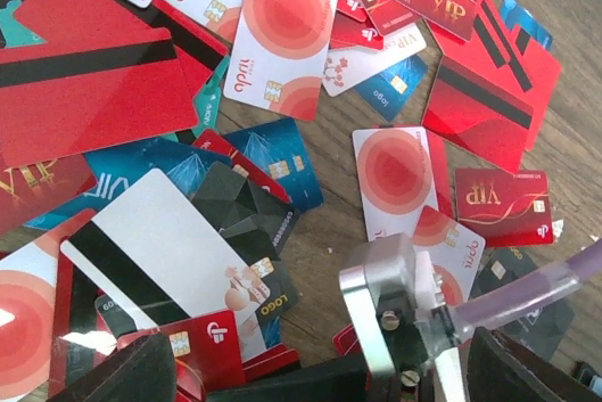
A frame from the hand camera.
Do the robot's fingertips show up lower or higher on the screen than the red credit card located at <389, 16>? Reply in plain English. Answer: The robot's fingertips are lower in the picture.
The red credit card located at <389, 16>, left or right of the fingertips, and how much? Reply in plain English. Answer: The side-to-side move that centers the gripper on the red credit card located at <389, 16> is 44 millimeters to the right.
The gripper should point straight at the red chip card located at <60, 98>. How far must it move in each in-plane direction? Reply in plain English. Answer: In the plane normal to the approach direction, the tool must move to align with the red chip card located at <60, 98> by 120 millimeters to the left and 27 millimeters up.
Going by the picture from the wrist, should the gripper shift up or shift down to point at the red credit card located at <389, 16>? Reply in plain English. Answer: To line up on the red credit card located at <389, 16>, the camera view shows the gripper should go up.
